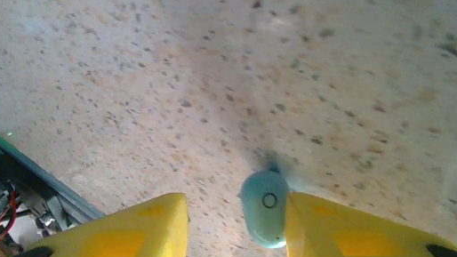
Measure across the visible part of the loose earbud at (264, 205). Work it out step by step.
Actual size ≈ 2.3 cm
Edges: (264, 170), (264, 246)
Size in the image = 246 − 170 = 76 px
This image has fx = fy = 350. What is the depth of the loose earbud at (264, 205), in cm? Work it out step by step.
Depth = focal length × actual size / size in the image = 350 × 2.3 / 76 = 10.6 cm
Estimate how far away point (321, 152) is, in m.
0.090
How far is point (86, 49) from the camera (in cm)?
13.6
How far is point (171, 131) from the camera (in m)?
0.129
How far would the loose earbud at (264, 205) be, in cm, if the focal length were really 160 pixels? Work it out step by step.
Depth = focal length × actual size / size in the image = 160 × 2.3 / 76 = 4.8 cm
